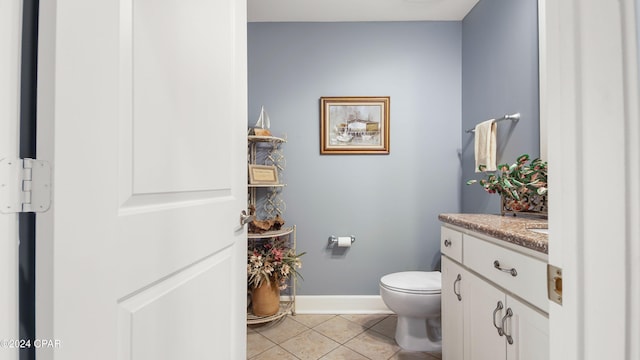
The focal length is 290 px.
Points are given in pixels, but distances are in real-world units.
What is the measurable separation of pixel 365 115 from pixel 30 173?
7.17 ft

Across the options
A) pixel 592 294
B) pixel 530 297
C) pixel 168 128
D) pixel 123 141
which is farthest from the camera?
pixel 530 297

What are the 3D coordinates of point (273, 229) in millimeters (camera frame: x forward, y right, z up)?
(2232, -359, -382)

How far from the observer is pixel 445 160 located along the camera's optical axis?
7.79ft

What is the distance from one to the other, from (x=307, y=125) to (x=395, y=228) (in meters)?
1.12

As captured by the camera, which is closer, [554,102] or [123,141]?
[554,102]

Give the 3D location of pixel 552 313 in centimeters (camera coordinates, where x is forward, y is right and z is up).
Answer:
(47, 38, -22)

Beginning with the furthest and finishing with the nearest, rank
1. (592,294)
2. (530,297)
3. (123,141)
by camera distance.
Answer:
1. (530,297)
2. (123,141)
3. (592,294)

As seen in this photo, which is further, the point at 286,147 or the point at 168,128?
the point at 286,147

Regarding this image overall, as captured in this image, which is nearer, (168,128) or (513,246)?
(168,128)

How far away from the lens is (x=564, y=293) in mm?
422

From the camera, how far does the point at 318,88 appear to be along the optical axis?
2398 mm

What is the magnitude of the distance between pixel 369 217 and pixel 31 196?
2.15 m

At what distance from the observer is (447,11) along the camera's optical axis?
224 centimetres

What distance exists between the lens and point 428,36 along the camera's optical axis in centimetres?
237

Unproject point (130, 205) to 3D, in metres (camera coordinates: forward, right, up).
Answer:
(0.59, -0.39, -0.05)

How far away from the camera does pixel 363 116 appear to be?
2389 mm

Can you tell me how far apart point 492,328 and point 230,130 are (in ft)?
3.92

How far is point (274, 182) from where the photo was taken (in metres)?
2.23

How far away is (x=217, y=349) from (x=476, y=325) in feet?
3.26

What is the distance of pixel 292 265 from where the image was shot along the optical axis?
2215 mm

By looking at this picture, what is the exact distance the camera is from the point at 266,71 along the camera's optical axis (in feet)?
7.91

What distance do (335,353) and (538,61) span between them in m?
2.02
